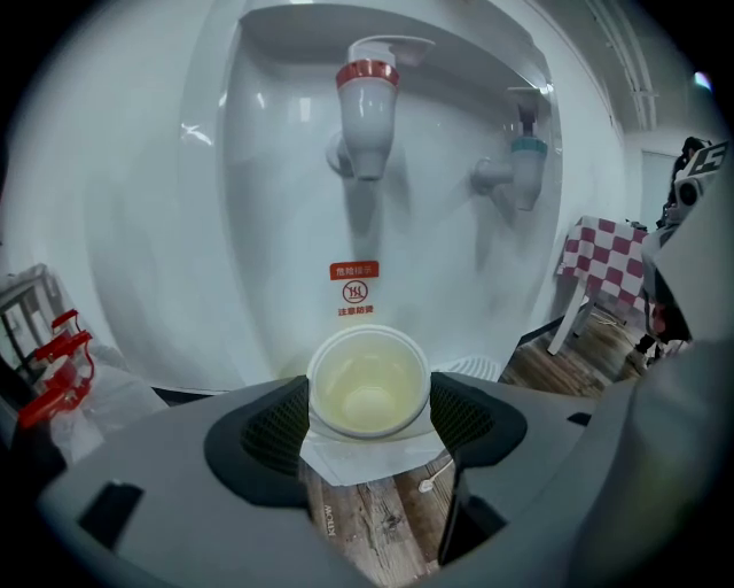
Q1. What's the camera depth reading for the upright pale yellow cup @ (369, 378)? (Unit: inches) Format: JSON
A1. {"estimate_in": 3.8}

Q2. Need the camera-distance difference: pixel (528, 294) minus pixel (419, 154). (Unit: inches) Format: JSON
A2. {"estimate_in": 2.3}

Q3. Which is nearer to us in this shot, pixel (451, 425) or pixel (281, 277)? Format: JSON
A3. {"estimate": "pixel (451, 425)"}

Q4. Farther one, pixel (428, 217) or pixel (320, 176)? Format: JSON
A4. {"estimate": "pixel (428, 217)"}

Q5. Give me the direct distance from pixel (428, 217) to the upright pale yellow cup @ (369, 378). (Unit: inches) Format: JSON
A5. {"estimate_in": 4.2}

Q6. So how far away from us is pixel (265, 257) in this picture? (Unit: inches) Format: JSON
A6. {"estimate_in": 3.5}

